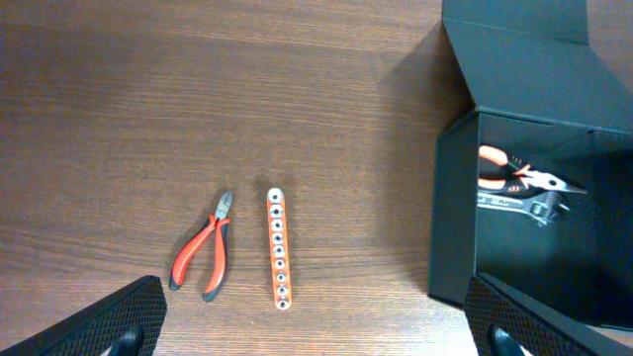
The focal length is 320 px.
Prompt: Report the distance the orange strip @ (279,248) lies ahead of the fingertips along the gripper's heading.
Response: 189 mm.

Prompt: Q: lateral offset of the orange strip @ (279,248) from the end effector's fingertips.
Response: 38 mm to the left.

